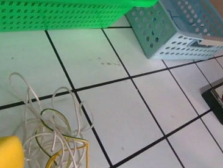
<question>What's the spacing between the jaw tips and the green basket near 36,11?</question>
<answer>about 22.1 cm</answer>
